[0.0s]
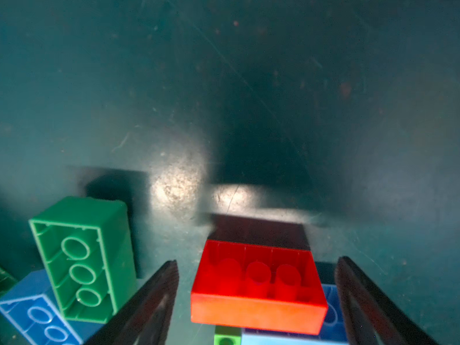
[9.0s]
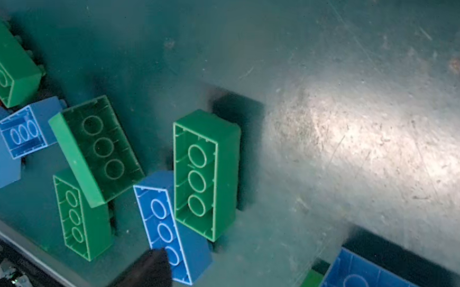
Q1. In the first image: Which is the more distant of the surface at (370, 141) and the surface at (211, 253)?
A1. The surface at (211, 253).

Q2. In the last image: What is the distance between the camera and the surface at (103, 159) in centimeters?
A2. Approximately 28.6 centimetres.

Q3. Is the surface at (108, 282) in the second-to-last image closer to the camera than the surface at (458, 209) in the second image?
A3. Yes.

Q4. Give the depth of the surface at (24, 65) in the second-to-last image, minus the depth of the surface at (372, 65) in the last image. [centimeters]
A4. -5.3 centimetres.

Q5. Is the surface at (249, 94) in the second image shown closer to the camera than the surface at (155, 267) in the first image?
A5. No.

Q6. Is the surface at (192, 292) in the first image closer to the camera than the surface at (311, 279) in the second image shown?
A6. Yes.

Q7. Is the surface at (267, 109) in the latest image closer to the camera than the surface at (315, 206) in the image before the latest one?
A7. No.

